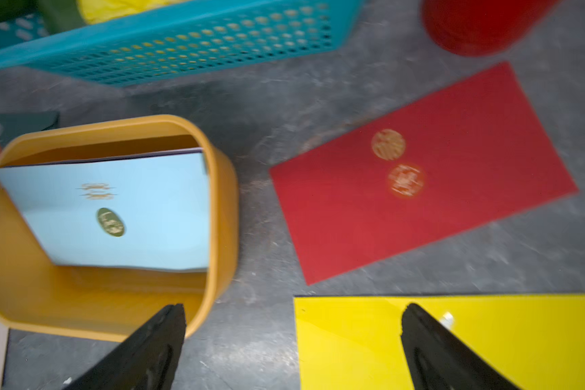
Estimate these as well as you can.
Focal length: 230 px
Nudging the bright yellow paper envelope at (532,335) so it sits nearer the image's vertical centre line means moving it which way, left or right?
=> left
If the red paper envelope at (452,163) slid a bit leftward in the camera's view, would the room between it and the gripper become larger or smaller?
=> smaller
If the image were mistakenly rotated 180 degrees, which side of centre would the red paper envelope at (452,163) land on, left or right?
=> left
